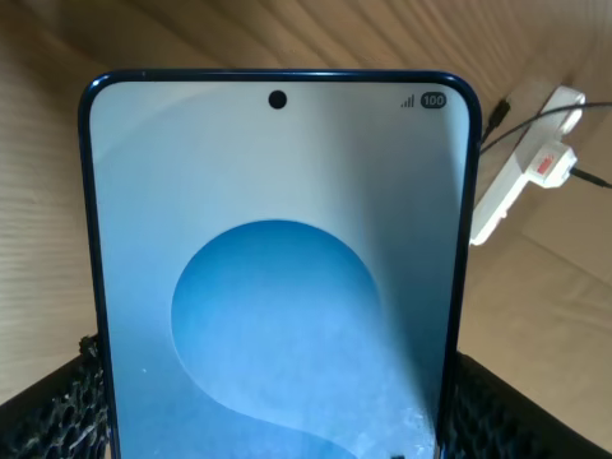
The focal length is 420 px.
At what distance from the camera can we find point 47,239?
144 mm

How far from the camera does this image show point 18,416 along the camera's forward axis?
0.06m

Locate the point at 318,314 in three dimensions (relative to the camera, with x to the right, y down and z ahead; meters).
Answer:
(0.002, 0.017, 0.085)

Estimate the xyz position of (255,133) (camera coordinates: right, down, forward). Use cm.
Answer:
(-0.9, -1.8, 7.6)

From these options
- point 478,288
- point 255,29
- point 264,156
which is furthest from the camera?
point 478,288

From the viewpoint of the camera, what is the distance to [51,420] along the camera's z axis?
73 mm

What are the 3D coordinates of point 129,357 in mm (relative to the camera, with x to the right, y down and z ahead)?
(-37, 27, 84)

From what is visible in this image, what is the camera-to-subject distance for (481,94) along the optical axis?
34.6 cm

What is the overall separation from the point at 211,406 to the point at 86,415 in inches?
1.06

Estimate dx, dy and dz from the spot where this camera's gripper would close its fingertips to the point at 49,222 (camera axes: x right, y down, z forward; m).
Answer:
(-0.084, -0.036, 0.046)

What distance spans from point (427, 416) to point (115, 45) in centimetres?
13.3

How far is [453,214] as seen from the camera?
3.22 inches

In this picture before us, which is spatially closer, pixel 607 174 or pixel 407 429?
pixel 407 429

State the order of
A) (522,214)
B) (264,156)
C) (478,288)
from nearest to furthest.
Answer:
1. (264,156)
2. (522,214)
3. (478,288)

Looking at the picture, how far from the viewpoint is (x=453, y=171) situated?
8.0 centimetres

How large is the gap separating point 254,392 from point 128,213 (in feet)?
0.15

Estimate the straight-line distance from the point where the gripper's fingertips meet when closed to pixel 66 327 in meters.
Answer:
0.13

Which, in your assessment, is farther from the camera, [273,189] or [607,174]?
[607,174]

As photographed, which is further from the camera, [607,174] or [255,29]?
[607,174]

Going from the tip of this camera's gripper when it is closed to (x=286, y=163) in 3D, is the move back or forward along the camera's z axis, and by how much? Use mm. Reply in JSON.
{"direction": "back", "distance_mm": 18}

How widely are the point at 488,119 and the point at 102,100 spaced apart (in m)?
0.38

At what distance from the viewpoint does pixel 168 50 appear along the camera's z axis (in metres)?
0.14

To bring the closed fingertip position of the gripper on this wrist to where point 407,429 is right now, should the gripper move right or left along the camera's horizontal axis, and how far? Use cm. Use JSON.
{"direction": "right", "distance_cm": 2.9}

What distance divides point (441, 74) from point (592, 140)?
955mm

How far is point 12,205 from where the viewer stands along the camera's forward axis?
128 mm

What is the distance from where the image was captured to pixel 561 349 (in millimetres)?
868

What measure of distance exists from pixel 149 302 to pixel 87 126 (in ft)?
0.12
